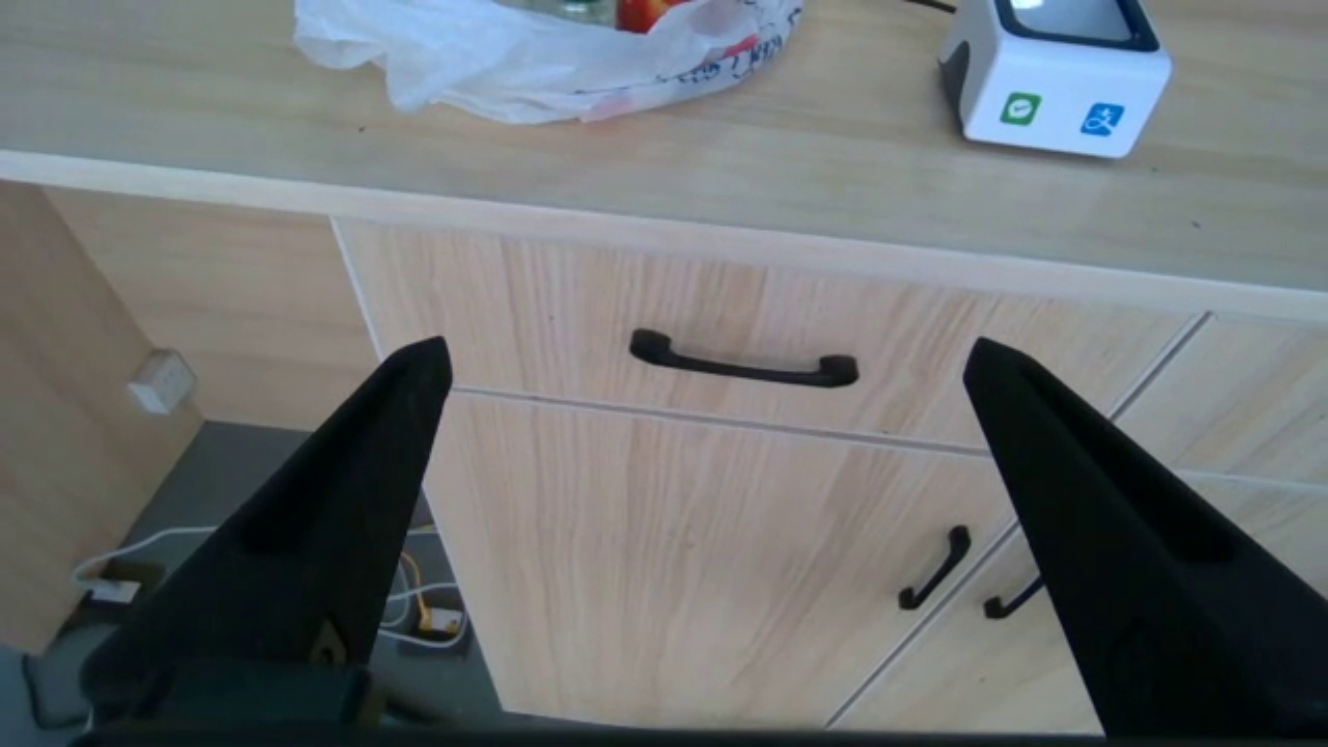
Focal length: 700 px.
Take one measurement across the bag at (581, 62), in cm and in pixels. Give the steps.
Actual size ≈ 24.2 cm
Endpoints: (318, 62), (764, 62)
Apparent size = 764 − 318 = 446 px
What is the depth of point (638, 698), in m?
0.86
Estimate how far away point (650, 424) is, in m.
0.43
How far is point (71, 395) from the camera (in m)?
1.05
